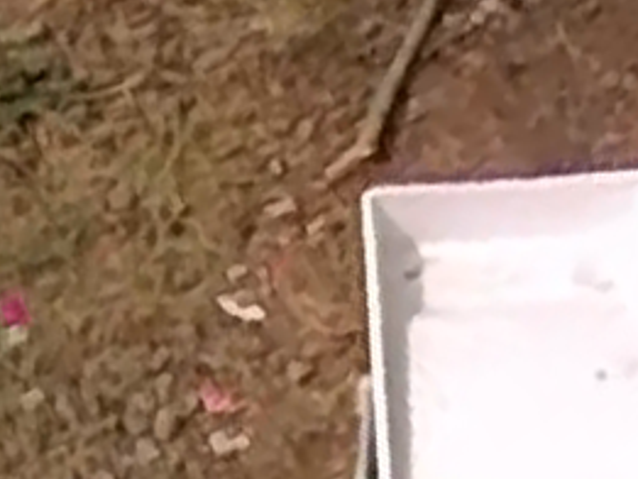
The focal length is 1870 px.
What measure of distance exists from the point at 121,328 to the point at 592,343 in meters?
0.465

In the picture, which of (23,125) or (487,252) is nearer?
(487,252)

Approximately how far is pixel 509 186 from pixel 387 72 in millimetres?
231

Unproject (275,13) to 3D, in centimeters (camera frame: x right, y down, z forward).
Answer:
(-5.0, -25.5, 212.2)

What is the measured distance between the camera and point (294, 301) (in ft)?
5.975

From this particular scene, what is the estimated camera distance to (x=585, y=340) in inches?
67.78

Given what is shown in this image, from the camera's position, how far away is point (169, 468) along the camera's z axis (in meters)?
1.712

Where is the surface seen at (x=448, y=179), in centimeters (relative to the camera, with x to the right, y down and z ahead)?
(13.0, -6.0, 186.9)

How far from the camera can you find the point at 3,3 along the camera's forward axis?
2191 mm

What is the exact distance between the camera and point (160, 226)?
192.5cm

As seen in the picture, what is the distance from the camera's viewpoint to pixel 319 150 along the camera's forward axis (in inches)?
76.95

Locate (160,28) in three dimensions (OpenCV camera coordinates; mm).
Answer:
(-179, -238, 2115)

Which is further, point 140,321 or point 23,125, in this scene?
point 23,125

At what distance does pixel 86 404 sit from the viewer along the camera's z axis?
1.773m

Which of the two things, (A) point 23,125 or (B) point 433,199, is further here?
(A) point 23,125

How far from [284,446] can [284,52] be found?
53.1 centimetres

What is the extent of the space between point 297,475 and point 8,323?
369 millimetres

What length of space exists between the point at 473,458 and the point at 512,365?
0.371 feet

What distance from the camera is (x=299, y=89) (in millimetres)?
2023

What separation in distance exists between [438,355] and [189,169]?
1.245 feet

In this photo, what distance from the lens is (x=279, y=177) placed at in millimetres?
1938
